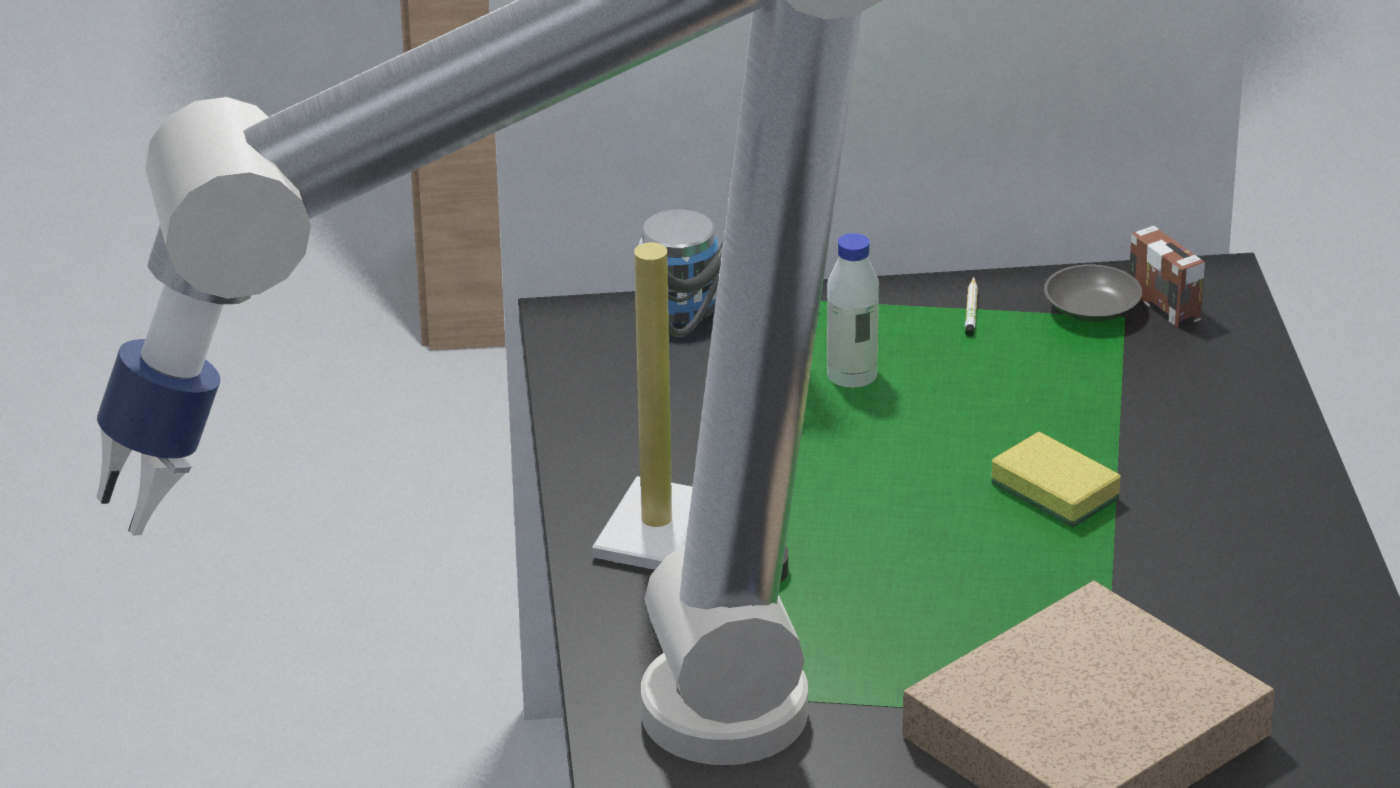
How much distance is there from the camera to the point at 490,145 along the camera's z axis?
15.615 feet

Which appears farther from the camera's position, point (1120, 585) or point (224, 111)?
point (1120, 585)

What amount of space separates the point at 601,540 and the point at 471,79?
718mm

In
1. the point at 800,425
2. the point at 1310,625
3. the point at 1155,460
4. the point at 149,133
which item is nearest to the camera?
the point at 800,425

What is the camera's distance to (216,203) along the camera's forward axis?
2804mm

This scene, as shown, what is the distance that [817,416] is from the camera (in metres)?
3.621

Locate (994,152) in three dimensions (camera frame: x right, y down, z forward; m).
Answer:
(0.305, -0.250, 3.931)

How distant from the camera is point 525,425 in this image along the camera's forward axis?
4.061 metres

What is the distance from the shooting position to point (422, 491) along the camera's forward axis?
4659 millimetres

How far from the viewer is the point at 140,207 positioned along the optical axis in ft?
17.181

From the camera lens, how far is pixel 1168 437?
358.6 cm

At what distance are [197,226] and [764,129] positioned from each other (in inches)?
17.26

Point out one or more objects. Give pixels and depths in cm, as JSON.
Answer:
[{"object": "box", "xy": [1088, 703], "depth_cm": 316.9}, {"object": "bottle", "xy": [852, 315], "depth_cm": 361.7}]

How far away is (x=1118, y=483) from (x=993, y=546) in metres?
0.139

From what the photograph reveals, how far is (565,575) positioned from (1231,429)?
2.176 ft

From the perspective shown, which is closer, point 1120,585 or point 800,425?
point 800,425

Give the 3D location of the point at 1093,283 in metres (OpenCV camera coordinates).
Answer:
(0.394, -0.111, 3.799)

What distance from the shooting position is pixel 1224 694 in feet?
10.423
